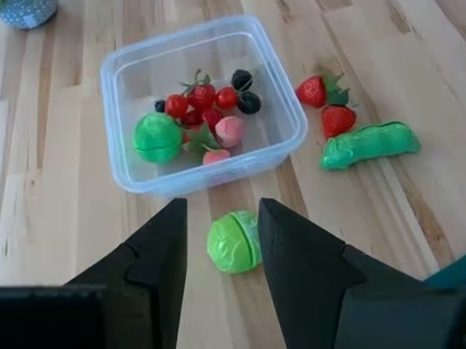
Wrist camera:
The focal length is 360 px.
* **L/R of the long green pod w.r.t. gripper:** right
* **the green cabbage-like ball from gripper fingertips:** 18.8cm
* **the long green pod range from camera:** 32.4cm
